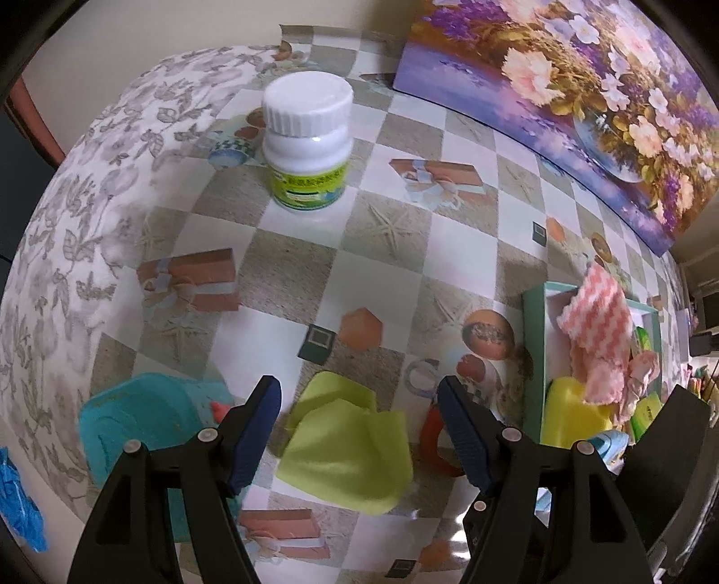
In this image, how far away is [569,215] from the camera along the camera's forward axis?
25.2cm

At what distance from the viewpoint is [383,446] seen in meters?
0.133

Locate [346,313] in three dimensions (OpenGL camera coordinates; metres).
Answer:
(-0.008, -0.003, -0.193)

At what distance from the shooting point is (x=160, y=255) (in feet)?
0.603

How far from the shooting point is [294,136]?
0.414ft

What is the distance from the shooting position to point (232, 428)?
7.5 cm

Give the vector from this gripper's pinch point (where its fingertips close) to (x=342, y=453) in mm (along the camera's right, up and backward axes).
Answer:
(-9, -48, -11)

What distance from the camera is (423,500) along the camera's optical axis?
0.552ft

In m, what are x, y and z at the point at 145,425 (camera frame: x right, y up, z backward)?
(-0.088, -0.048, -0.082)

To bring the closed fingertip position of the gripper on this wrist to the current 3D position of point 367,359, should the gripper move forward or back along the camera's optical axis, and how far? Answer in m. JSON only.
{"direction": "forward", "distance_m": 0.057}

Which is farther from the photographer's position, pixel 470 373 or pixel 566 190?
pixel 566 190

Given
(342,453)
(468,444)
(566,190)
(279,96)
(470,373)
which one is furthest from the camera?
(566,190)

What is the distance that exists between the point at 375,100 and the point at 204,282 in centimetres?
26.8

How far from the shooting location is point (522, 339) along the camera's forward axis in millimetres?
207

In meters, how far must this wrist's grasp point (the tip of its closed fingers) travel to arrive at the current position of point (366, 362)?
0.057

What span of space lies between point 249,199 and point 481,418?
0.727ft

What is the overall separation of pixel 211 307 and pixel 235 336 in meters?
0.029

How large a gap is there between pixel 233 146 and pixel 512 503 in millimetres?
311

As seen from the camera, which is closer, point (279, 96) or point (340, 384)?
point (279, 96)

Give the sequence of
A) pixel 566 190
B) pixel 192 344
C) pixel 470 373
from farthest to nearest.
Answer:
pixel 566 190 → pixel 470 373 → pixel 192 344

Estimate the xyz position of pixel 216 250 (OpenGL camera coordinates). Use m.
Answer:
(-0.110, 0.045, -0.191)

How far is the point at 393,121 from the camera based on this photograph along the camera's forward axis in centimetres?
24.6

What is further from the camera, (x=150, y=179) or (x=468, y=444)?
(x=150, y=179)

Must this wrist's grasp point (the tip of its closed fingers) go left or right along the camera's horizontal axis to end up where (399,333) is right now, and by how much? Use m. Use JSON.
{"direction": "right", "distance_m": 0.030}

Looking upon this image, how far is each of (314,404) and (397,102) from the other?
1.069ft

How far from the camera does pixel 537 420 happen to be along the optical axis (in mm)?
167

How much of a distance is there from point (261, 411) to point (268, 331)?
10.0 cm
